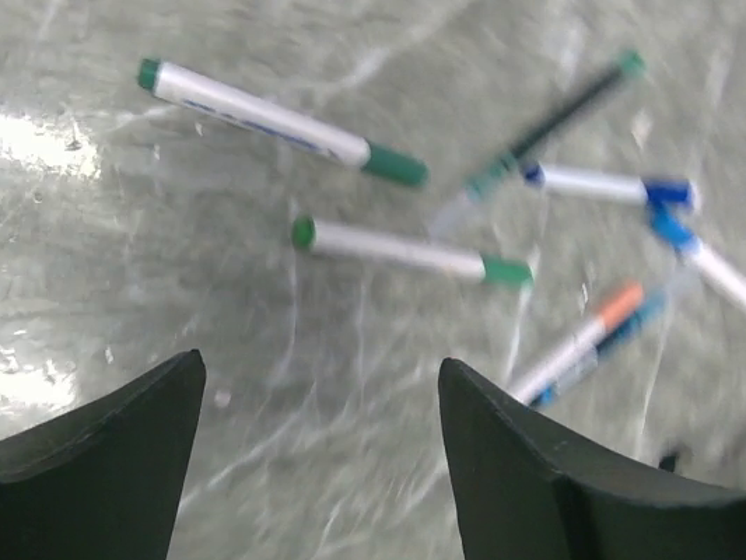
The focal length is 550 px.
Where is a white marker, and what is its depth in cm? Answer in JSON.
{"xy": [168, 81], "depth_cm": 20.7}
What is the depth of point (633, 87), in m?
0.280
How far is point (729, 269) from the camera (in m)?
0.321
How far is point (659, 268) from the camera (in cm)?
31.4
